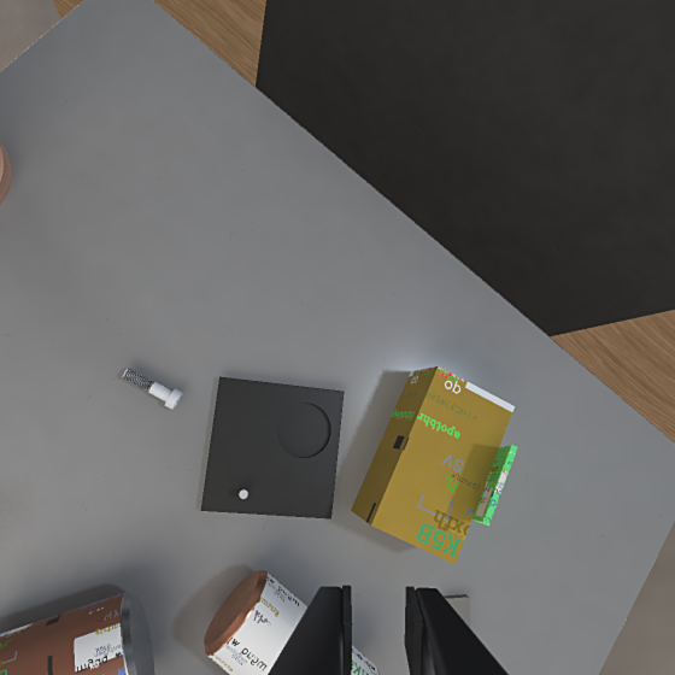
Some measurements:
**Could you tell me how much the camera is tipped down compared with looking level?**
~74 degrees

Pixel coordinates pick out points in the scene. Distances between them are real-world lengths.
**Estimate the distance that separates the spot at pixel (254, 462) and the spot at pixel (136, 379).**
~11.5 cm

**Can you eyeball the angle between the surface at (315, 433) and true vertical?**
~90 degrees

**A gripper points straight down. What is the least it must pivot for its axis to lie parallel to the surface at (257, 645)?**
~89 degrees

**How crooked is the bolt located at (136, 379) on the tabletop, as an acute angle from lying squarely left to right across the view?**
~29 degrees

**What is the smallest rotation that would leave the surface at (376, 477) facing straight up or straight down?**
~90 degrees

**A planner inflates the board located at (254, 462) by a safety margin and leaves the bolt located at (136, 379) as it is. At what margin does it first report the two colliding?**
~2.7 cm

